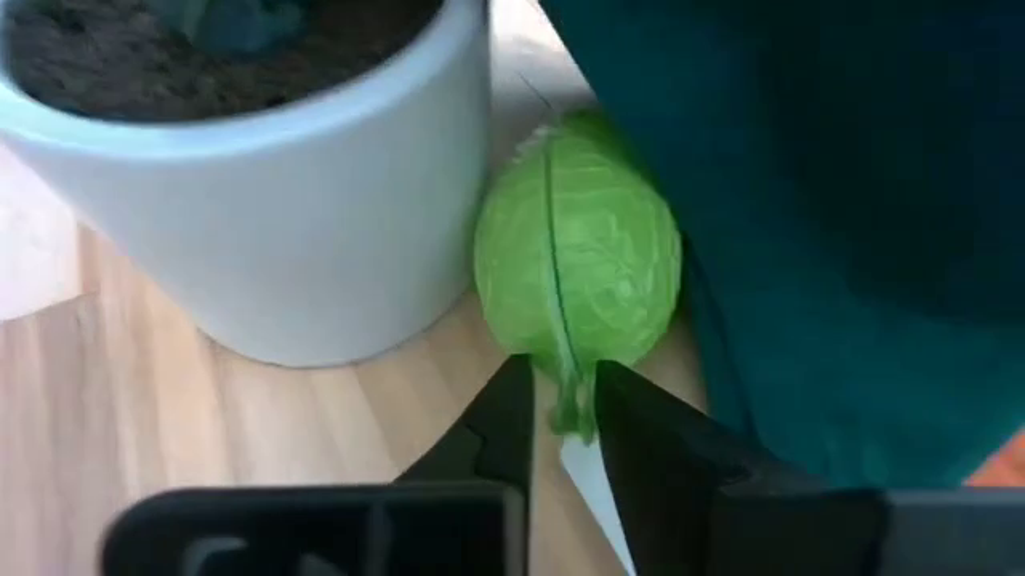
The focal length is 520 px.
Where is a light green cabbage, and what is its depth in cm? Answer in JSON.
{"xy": [580, 263], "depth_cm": 10.8}
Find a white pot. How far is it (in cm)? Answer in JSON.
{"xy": [255, 176], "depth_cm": 8.2}
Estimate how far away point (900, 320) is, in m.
0.108
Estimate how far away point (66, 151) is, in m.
0.078
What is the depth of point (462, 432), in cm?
7.2
